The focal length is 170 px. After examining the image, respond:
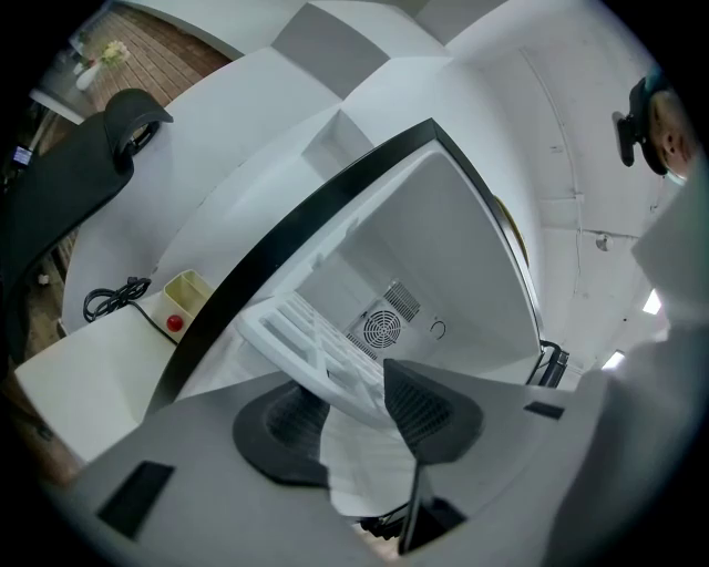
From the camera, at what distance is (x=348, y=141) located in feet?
1.63

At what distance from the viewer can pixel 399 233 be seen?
258mm

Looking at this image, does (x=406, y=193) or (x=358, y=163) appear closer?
(x=358, y=163)

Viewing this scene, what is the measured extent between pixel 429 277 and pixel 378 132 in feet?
1.69

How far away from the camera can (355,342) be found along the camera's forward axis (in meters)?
0.32

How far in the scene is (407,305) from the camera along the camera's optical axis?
0.34m

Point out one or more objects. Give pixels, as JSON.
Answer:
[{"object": "shelf", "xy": [316, 344]}]

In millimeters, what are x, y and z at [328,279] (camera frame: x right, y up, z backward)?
(-48, 3, -303)

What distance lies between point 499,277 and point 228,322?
0.27 m

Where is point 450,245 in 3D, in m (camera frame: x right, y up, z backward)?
(0.123, 0.046, -0.196)

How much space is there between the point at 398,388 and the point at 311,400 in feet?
0.15

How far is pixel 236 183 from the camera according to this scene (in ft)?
1.19

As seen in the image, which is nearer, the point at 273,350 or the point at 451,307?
the point at 273,350

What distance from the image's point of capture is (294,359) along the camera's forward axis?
0.07 meters

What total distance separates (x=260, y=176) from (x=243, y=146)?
0.14 m

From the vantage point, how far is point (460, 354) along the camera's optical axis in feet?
1.03

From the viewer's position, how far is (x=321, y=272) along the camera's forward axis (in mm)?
299

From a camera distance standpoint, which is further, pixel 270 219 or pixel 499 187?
pixel 499 187
